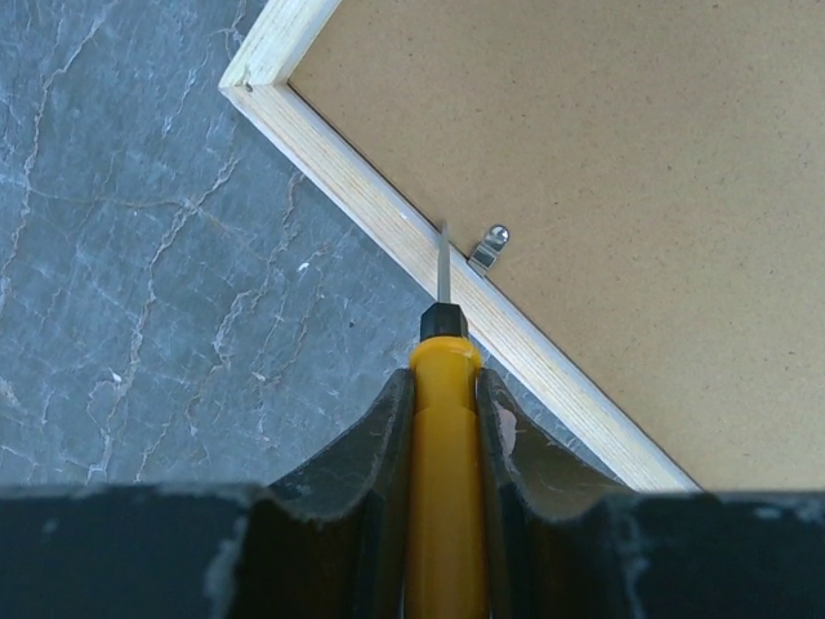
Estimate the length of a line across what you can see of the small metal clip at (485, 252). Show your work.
True size ≈ 1.9 cm
Edge pixels: (475, 270), (503, 225)
Size in the image = √((503 - 475)² + (270 - 225)²) = 53 px
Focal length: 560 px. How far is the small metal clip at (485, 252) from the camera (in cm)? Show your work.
Distance = focal length × true size / size in the image = 560 × 1.9 / 53 = 20.1 cm
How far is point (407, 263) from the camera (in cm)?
19.4
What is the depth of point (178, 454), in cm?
27.9
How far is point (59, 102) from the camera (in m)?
0.222
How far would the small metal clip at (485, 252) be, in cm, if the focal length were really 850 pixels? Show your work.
Distance = focal length × true size / size in the image = 850 × 1.9 / 53 = 30.5 cm
